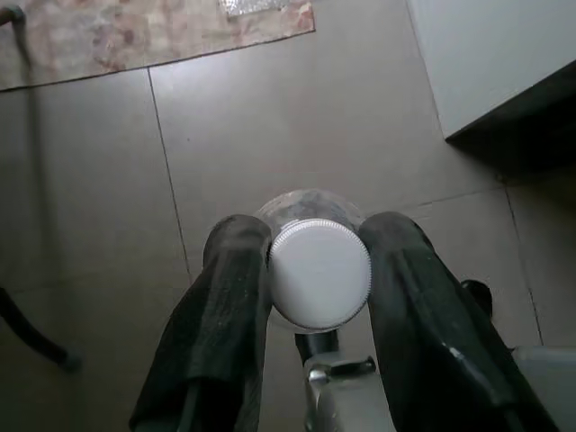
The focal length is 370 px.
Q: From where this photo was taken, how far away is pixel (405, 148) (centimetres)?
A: 66.8 cm
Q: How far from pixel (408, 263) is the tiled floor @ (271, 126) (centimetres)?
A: 62.2 cm
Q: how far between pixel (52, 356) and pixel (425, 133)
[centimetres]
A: 74.9 cm
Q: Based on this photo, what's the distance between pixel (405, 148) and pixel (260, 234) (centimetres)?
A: 62.9 cm
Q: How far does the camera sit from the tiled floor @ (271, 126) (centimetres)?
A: 66.8 cm
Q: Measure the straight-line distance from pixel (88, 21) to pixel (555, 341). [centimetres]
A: 103.6 cm
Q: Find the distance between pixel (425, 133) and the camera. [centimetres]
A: 66.9 cm
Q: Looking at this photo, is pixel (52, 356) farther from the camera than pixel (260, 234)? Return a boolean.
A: True
